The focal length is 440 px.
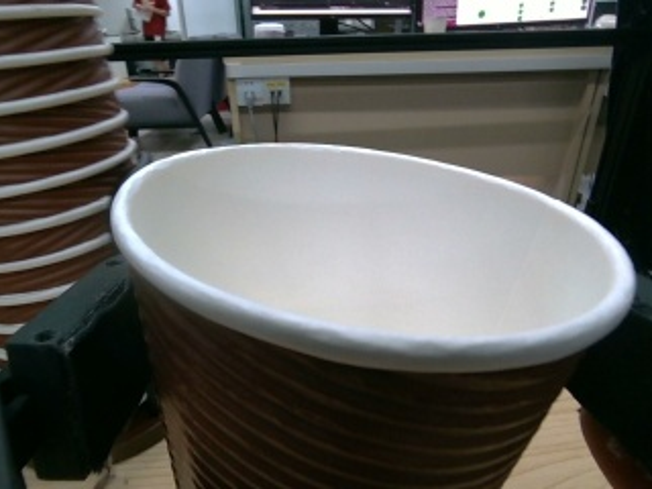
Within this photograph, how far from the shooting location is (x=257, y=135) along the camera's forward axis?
1435 millimetres

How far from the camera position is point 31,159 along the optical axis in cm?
15.0

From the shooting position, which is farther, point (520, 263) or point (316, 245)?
point (316, 245)

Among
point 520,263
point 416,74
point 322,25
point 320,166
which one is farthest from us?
point 322,25

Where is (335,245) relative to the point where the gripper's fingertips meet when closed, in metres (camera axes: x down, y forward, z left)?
(-0.008, 0.019, 0.003)

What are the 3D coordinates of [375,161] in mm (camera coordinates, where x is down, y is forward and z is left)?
(-23, 125, -14)

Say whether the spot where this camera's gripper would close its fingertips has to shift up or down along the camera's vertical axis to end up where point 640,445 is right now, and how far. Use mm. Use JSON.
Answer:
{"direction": "down", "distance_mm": 23}

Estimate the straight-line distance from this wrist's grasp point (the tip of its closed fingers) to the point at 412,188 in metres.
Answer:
0.032

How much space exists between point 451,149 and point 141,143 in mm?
2583

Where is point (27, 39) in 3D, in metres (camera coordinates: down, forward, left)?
(-0.066, 0.139, 0.096)

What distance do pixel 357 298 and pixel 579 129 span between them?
1613 millimetres

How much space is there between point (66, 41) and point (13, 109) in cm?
3.0

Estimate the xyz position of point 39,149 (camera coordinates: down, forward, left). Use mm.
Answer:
(-33, 149, 99)

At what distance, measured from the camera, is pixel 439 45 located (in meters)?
1.047

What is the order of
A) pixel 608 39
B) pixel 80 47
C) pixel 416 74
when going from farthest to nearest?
1. pixel 416 74
2. pixel 608 39
3. pixel 80 47

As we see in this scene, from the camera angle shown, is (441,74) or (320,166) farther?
(441,74)

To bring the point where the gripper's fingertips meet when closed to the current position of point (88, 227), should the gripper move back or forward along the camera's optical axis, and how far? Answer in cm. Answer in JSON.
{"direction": "forward", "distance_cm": 5.7}

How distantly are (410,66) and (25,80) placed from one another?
53.58 inches

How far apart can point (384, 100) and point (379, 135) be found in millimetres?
110

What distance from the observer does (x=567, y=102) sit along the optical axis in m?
1.444

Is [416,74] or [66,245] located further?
[416,74]

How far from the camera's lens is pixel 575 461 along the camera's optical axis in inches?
8.02

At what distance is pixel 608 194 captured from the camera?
1.204 meters

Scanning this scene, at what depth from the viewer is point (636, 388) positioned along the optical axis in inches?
2.83

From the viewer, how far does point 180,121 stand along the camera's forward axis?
3005 mm

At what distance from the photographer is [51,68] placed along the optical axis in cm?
14.7

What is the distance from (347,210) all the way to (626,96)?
4.234 feet
